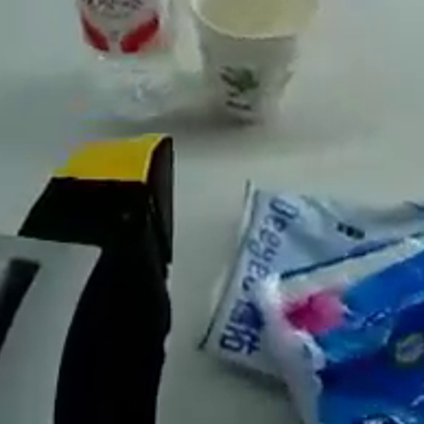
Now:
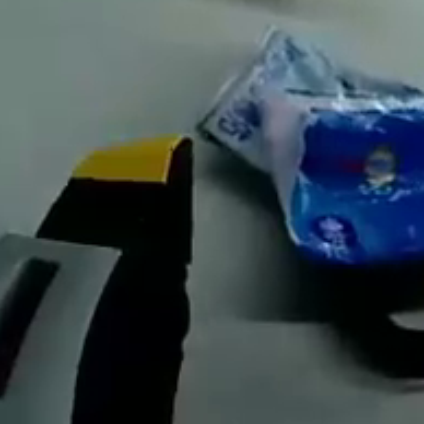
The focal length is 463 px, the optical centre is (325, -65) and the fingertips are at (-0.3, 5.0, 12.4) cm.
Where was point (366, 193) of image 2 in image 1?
[403, 385]
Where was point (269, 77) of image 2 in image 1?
[263, 263]
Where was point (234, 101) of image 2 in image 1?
[231, 308]
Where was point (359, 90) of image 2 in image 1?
[367, 236]
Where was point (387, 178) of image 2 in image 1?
[421, 353]
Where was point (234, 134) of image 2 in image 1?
[240, 349]
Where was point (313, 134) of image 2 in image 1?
[327, 338]
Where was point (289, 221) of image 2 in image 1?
out of view
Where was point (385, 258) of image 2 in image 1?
out of view
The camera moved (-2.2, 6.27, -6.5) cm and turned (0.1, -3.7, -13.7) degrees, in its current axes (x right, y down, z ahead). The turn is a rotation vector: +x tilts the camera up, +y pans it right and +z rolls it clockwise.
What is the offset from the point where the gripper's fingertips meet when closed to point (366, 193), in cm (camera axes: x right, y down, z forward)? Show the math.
Same point in image 1: (403, 385)
Lens distortion: too large to triangulate
Depth: about 17.5 cm
Right of the camera: about 1.7 cm
Down from the camera: about 11.0 cm
From the fingertips = (right, down, depth) - fingertips = (1.7, 11.0, 17.5) - (-0.3, 5.0, 12.4) = (2.0, 6.0, 5.1) cm
Between the fingers? no
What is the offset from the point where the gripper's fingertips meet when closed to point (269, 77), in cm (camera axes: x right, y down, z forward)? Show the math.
Same point in image 1: (263, 263)
Lens distortion: too large to triangulate
Depth: about 23.8 cm
Right of the camera: about -3.0 cm
Down from the camera: about 7.6 cm
From the fingertips = (right, down, depth) - fingertips = (-3.0, 7.6, 23.8) - (-0.3, 5.0, 12.4) = (-2.7, 2.6, 11.4) cm
Between the fingers? no
